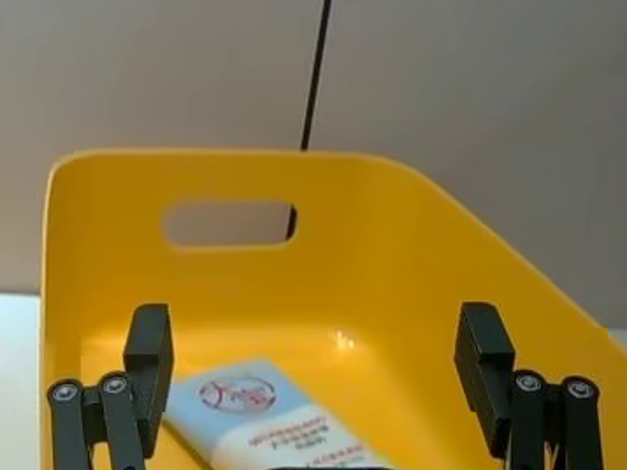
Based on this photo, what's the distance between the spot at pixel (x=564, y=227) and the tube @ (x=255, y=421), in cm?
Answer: about 24.9 centimeters
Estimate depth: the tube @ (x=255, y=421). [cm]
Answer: about 32.6 centimeters
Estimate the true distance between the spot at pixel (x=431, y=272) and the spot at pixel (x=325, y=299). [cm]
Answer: about 8.2 centimeters
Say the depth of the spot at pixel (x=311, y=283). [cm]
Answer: about 42.6 centimeters
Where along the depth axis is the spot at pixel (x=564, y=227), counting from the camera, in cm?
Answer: about 45.8 centimeters
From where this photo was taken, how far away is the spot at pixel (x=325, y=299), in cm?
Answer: about 43.3 centimeters
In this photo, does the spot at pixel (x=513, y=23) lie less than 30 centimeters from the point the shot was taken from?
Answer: nope
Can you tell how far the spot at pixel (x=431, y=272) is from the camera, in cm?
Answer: about 37.7 centimeters
